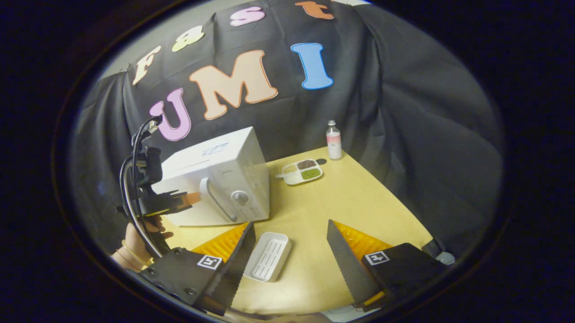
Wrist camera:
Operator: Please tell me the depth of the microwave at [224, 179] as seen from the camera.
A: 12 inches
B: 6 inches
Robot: A
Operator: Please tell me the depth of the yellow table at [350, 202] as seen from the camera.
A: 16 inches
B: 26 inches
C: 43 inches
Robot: A
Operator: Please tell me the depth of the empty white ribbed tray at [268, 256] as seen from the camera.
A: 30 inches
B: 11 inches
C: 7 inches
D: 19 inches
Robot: B
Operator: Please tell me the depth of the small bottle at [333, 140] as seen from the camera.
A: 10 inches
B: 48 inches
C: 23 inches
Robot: C
